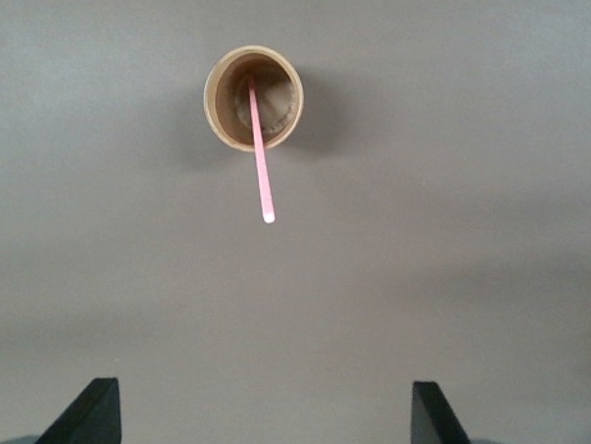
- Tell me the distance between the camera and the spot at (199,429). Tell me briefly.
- Roughly 23.9 inches.
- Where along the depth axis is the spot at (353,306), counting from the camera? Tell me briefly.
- 22.2 inches or so.
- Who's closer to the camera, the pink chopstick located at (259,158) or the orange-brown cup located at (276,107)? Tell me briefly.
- The pink chopstick, it seems.
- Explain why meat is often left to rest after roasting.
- Resting lets the juices settle back into the meat, so less is lost when it's cut.
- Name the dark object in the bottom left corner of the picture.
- A gripper finger
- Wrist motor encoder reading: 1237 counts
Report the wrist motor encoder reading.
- The wrist motor encoder reads 1237 counts.
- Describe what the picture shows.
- A brown cup with a pink stick leaning in it sits on a plain grey surface, with two dark gripper fingers at the bottom edge.
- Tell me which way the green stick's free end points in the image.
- The stick is pink, not green, and its free end points towards the bottom of the image.
